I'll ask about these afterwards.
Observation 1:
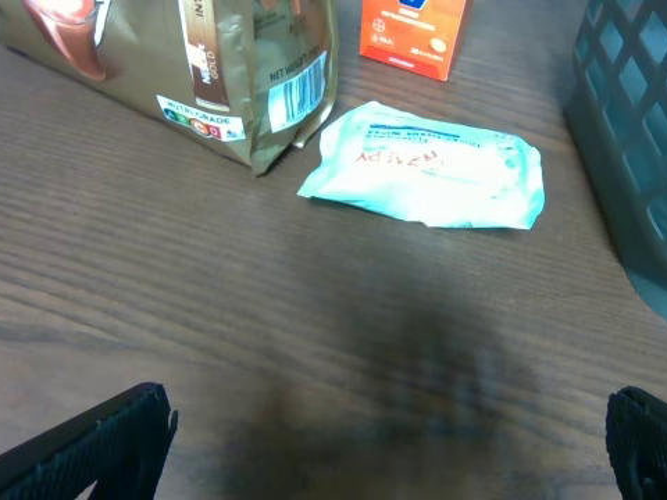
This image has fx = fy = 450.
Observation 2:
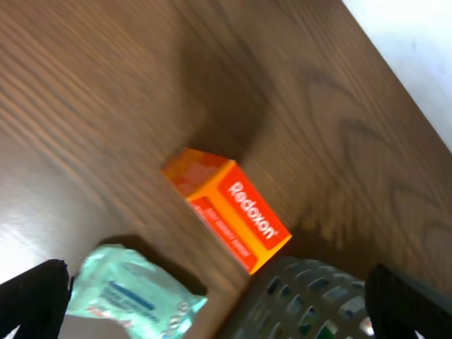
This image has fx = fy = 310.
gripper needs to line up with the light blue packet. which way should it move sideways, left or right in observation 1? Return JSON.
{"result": "right"}
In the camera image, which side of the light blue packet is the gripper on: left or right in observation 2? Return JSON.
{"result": "right"}
